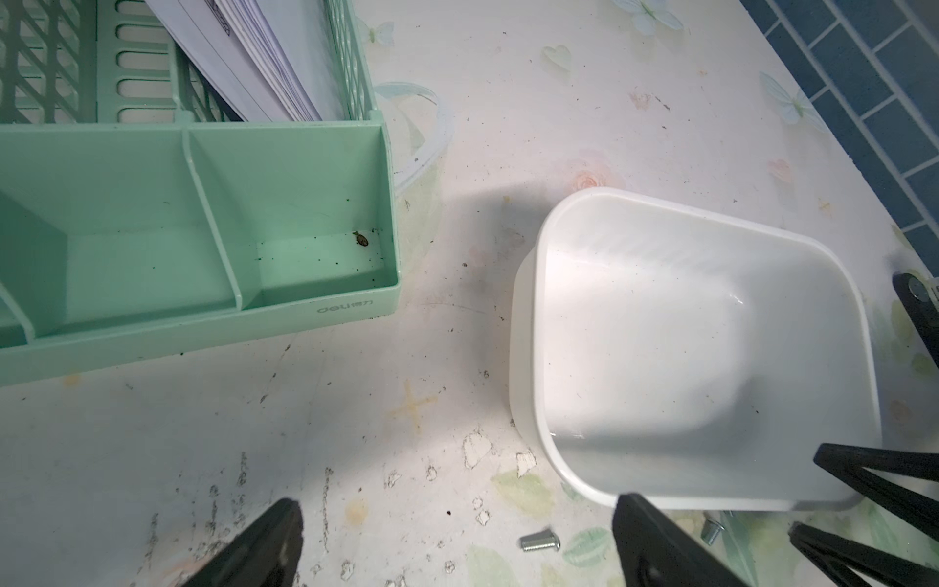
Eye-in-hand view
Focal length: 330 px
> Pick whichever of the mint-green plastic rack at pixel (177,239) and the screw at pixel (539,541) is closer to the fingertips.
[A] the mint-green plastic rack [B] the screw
[B] the screw
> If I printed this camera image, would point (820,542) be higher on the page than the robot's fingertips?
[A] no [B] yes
[A] no
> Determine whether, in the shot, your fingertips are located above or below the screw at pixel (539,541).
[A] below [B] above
[B] above
